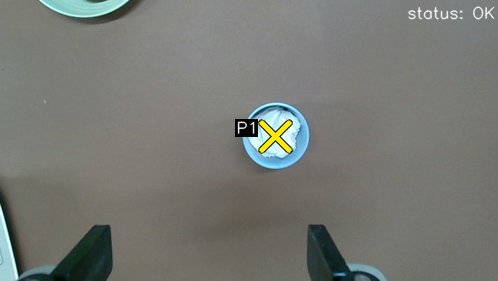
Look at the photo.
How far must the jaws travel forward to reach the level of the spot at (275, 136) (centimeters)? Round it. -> 27 cm forward.
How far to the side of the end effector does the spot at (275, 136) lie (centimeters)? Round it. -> Roughly 7 cm to the right for the spot at (275, 136).
